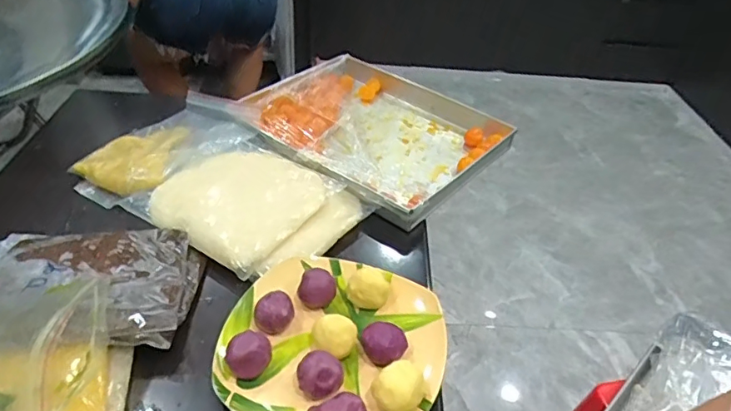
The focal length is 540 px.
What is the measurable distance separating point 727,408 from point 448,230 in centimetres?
161.5

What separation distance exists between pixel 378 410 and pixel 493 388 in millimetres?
1025

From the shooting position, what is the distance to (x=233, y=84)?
7.448 ft

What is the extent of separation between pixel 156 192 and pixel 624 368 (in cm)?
135.3

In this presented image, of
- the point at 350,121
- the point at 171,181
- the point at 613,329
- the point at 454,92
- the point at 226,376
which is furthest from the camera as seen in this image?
the point at 454,92

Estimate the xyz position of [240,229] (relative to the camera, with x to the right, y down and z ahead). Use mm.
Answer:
(-153, 29, 657)

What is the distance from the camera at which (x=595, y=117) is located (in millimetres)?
2578

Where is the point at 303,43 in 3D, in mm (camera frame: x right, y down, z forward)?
(-286, -746, 2482)

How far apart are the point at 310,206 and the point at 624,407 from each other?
0.610 meters

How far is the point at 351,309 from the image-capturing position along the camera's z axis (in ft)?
1.942

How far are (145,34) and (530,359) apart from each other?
5.187 ft

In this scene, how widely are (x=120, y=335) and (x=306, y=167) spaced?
331 mm

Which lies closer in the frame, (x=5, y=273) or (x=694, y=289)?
(x=5, y=273)

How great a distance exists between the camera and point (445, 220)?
191.1 centimetres

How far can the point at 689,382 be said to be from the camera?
0.852 m

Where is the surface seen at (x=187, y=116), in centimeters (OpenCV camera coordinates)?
(-29.2, -14.6, 88.4)

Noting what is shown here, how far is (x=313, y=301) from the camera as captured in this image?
0.584 meters

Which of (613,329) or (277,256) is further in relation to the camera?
(613,329)

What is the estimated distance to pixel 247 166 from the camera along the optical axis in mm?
748

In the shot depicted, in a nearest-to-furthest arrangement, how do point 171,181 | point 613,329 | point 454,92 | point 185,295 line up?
point 185,295 < point 171,181 < point 613,329 < point 454,92

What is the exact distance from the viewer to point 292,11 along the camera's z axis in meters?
2.299

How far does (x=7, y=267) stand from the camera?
0.591 meters

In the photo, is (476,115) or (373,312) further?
(476,115)
